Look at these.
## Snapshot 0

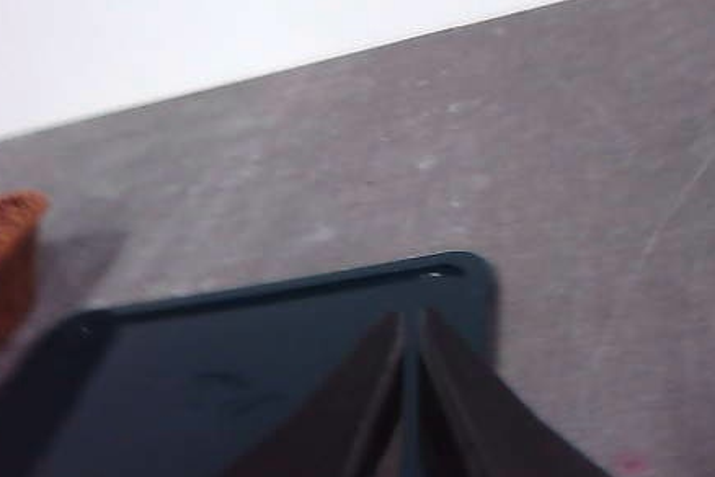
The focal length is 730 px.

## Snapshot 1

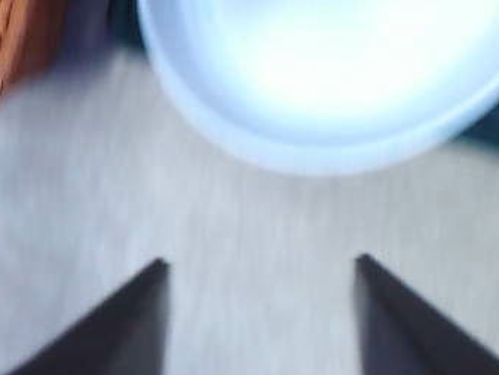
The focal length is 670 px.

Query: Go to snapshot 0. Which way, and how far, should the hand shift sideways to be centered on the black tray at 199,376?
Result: About 10.1 cm to the left, I think.
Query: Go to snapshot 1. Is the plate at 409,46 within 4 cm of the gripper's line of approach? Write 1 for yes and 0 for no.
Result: 0
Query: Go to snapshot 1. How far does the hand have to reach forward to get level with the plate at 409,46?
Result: 17.7 cm from the fingertips.
